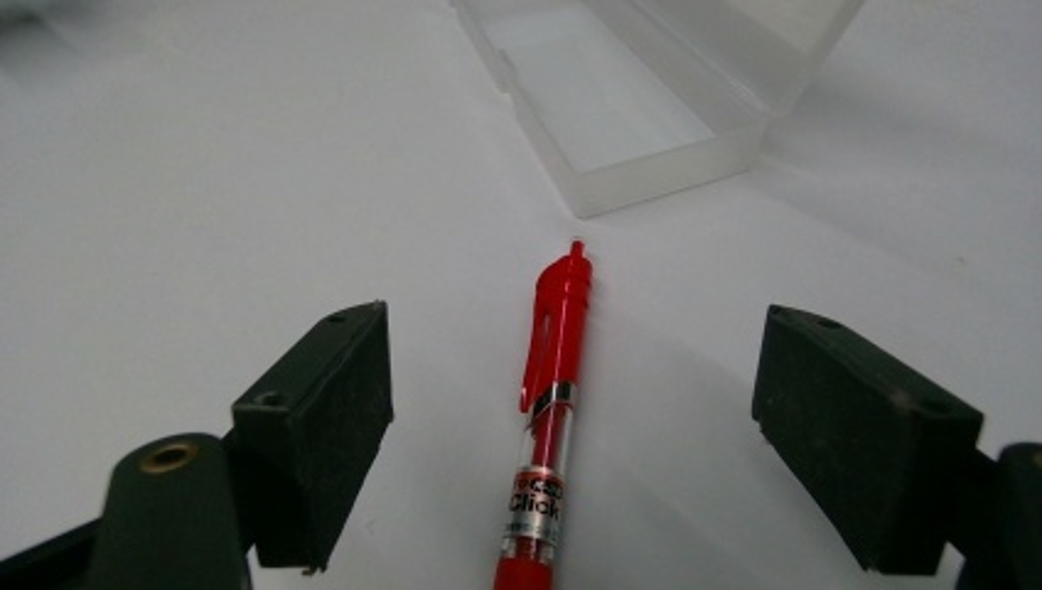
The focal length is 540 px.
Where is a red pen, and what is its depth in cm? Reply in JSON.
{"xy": [561, 286], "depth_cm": 15.5}
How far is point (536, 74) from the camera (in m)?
0.250
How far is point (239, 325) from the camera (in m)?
0.171
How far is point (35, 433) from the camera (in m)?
0.153
